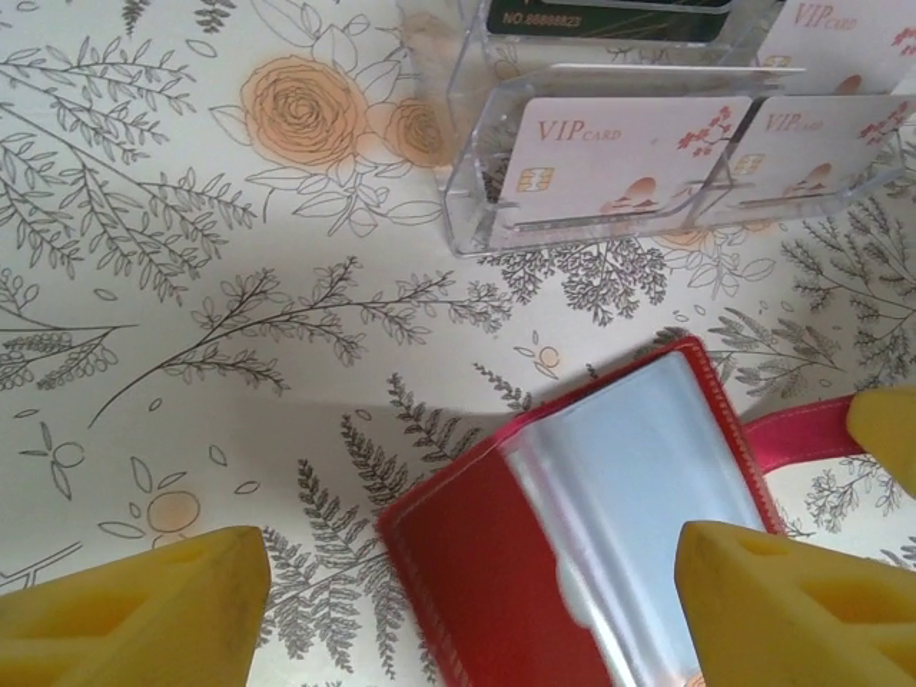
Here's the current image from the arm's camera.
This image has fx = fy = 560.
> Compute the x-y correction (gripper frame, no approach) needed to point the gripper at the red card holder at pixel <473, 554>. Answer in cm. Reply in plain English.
Aligning the claw with the red card holder at pixel <473, 554> in the gripper frame takes 0.1 centimetres to the right and 6.1 centimetres down.
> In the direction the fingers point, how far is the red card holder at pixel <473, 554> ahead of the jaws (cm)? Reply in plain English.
In the gripper's forward direction, the gap from the tips to the red card holder at pixel <473, 554> measures 5.6 centimetres.
